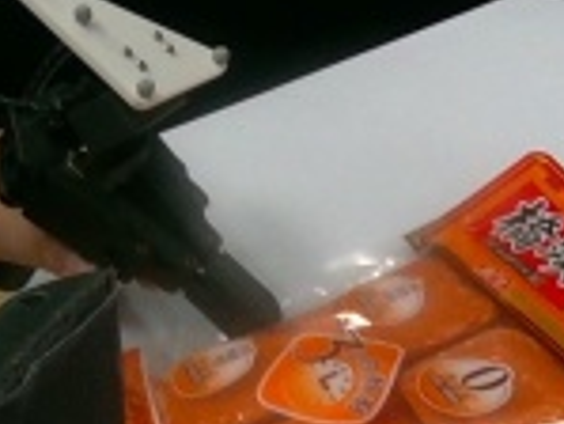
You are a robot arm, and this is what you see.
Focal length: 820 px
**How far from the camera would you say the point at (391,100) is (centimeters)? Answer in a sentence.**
The camera is 58.8 centimeters from the point at (391,100).

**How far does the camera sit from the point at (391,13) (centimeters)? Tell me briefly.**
Around 144.0 centimeters.

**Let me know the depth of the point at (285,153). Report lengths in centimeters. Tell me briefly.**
Around 54.9 centimeters.

